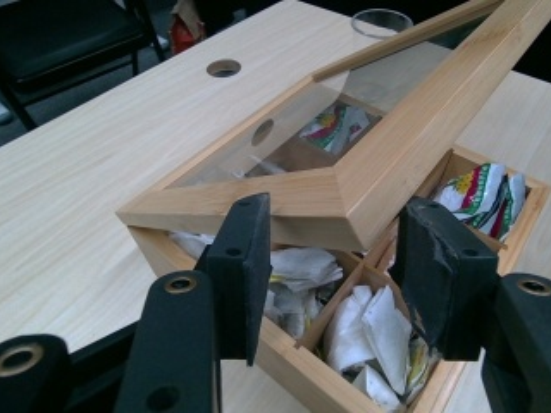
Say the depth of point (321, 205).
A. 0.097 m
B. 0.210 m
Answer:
A. 0.097 m
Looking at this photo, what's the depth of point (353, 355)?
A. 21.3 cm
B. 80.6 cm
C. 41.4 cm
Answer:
A. 21.3 cm
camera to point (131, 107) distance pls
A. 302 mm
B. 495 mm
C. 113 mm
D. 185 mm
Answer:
B. 495 mm
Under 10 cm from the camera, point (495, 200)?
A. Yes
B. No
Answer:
B. No
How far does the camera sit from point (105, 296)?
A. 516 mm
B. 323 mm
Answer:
B. 323 mm
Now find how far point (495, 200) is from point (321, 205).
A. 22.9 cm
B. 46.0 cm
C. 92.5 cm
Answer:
A. 22.9 cm
